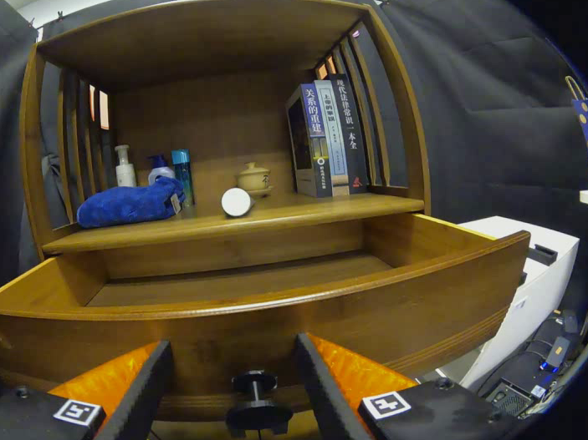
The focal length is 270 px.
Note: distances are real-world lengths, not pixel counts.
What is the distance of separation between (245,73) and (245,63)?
42mm

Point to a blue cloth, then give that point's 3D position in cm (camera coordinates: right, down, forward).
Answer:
(130, 203), at (-24.4, -3.2, 36.0)

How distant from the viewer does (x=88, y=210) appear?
0.348m

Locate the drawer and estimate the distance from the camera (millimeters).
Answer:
[241,322], 133 millimeters

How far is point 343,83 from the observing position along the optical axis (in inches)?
17.48

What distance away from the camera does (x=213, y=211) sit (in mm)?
416

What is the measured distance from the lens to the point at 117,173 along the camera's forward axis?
0.524 meters

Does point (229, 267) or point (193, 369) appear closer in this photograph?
point (193, 369)

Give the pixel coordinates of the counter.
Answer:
(308, 209)

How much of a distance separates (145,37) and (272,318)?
1.844 feet

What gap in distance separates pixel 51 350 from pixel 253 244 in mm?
364

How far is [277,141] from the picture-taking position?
0.632m

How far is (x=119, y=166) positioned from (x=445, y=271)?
2.092 ft

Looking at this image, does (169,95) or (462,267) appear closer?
(462,267)

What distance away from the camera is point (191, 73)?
1.840 feet

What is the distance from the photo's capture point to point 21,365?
0.326 feet

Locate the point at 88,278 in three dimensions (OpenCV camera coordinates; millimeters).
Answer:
(-313, 104, 328)

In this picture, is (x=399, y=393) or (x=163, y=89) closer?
(x=399, y=393)

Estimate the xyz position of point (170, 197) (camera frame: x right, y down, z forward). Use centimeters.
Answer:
(-20.6, -4.6, 42.7)

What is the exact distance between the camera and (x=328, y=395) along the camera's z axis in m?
0.084
